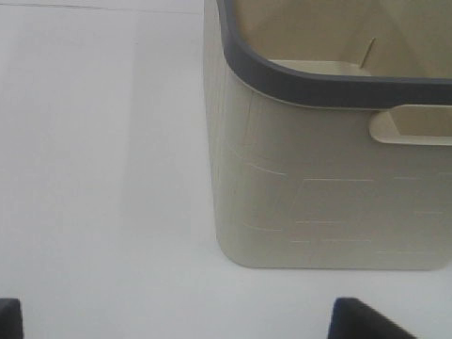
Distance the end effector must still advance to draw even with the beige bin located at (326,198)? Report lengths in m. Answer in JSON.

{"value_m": 0.206}

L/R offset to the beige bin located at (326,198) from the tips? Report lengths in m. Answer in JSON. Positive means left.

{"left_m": -0.109}

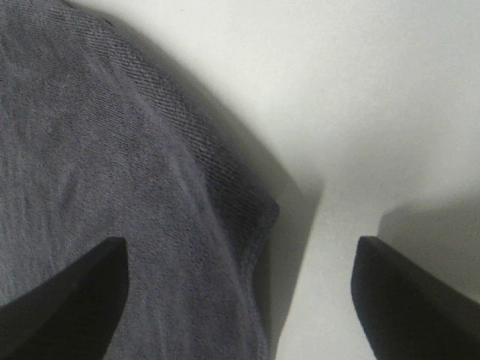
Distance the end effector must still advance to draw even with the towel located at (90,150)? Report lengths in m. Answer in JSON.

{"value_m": 0.103}

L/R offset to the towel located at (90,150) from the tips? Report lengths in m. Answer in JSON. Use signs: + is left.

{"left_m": 0.083}

